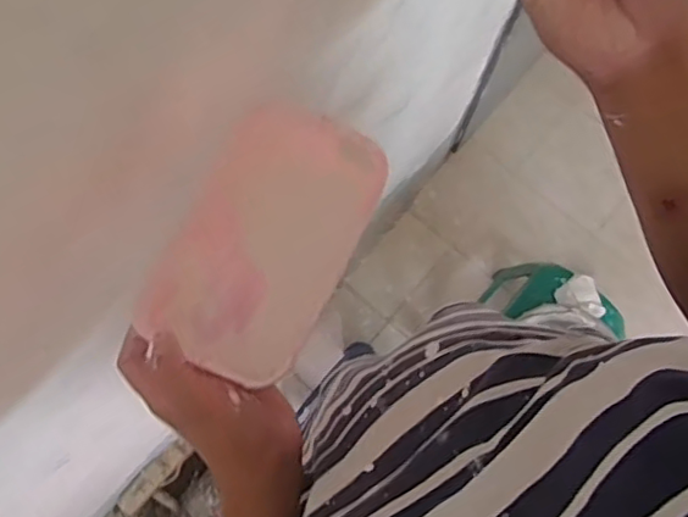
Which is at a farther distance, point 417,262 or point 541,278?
point 417,262

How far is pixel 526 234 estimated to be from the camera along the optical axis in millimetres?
2229

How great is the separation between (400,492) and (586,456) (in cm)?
11.0

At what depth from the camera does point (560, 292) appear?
62.34 inches

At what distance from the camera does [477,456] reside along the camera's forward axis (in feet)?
1.091

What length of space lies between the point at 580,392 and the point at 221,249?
0.287 m

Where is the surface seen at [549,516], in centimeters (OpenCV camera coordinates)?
(7.8, 9.8, 26.0)

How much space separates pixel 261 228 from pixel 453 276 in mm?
1571

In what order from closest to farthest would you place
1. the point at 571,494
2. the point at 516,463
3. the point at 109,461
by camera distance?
1. the point at 571,494
2. the point at 516,463
3. the point at 109,461

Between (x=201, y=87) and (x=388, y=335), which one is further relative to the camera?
(x=388, y=335)

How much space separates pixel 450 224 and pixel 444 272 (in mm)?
209

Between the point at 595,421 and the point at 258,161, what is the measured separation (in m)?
0.308

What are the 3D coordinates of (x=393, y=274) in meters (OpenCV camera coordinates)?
(0.145, 0.048, 2.019)

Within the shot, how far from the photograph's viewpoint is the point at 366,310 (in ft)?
6.672

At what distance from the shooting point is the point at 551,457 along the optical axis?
280 millimetres

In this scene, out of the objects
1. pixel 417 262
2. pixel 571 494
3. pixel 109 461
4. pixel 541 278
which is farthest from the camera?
pixel 417 262

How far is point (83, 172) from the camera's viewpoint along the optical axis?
45.3 centimetres

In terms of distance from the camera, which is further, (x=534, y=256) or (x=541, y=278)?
(x=534, y=256)

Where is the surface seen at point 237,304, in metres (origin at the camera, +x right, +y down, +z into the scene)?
(-0.078, 0.033, 0.504)

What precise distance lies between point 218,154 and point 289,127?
5.4 centimetres

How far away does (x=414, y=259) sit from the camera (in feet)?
6.573

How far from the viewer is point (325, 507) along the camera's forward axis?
389 millimetres

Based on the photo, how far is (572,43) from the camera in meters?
0.319
